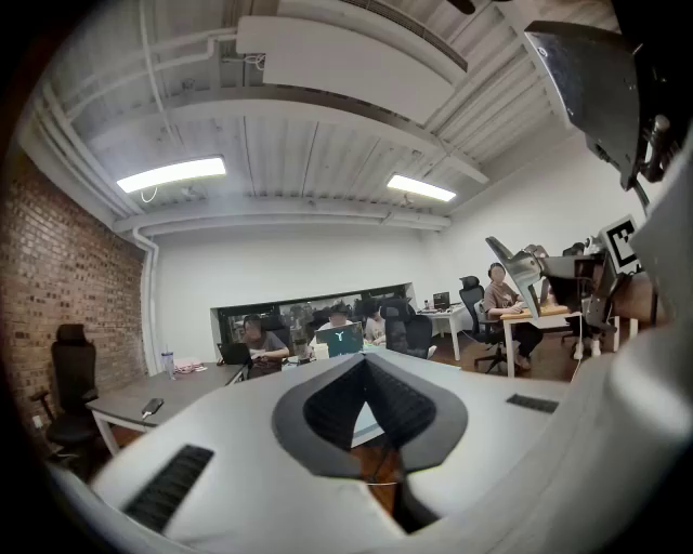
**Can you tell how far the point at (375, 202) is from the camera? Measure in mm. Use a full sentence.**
The range from the camera to the point at (375, 202) is 2615 mm.

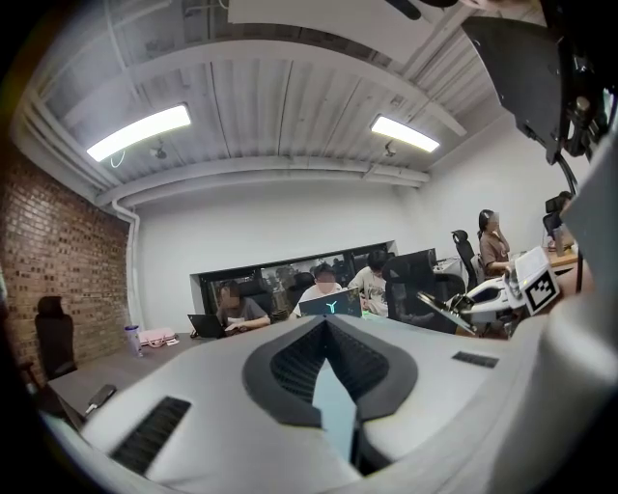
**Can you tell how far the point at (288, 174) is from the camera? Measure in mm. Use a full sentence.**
The range from the camera to the point at (288, 174) is 1613 mm.

